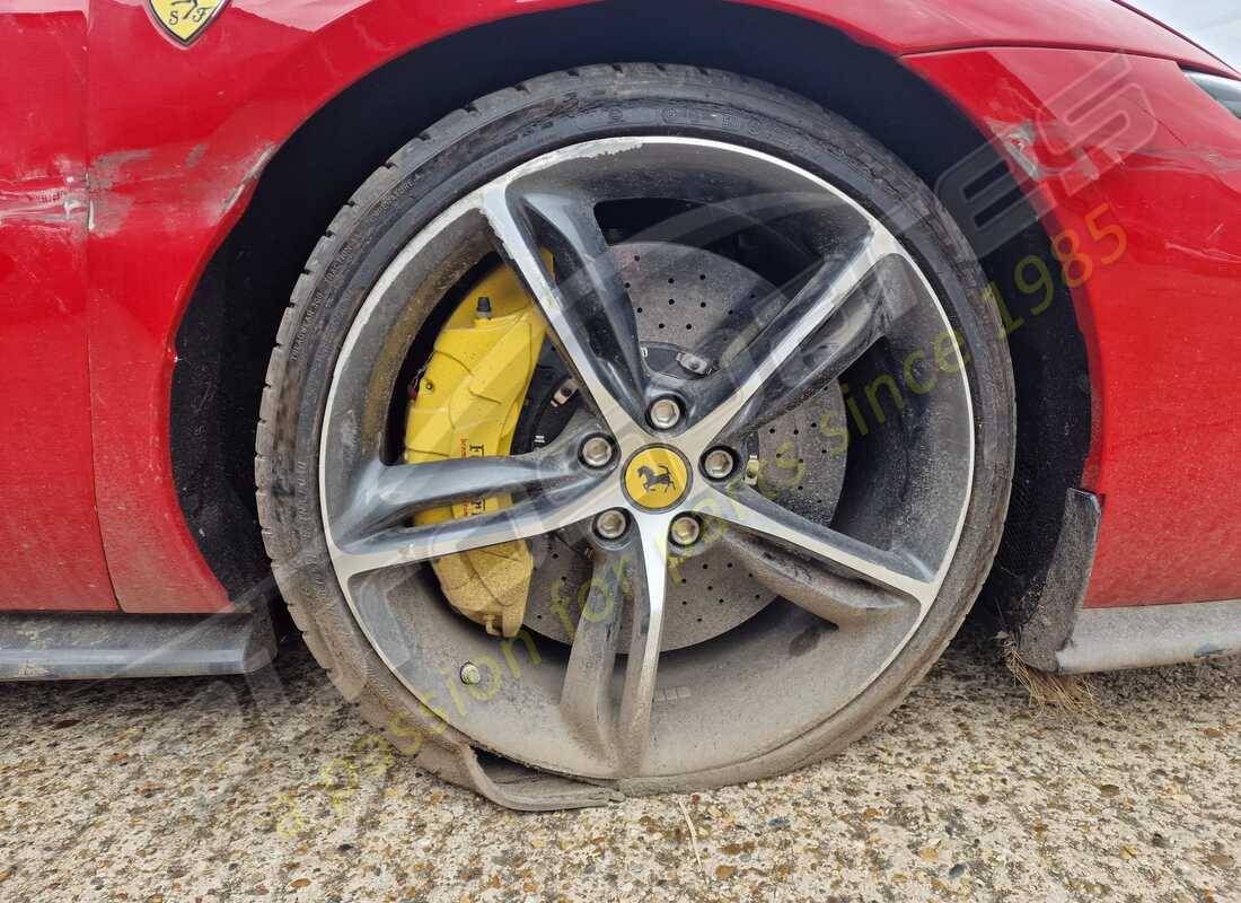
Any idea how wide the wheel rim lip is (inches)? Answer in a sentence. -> I'd say 20.8 inches.
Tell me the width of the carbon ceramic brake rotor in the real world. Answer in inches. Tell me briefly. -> The carbon ceramic brake rotor: about 15.2 inches.
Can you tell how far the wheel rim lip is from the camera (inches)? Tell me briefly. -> Looks like 34.3 inches.
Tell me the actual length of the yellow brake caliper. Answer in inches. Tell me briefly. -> Probably 12.3 inches.
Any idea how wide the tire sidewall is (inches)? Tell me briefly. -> Roughly 23.9 inches.
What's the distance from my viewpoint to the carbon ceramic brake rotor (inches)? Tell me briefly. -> Looks like 38.6 inches.
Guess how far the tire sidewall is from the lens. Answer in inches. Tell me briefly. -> Somewhere near 32.3 inches.
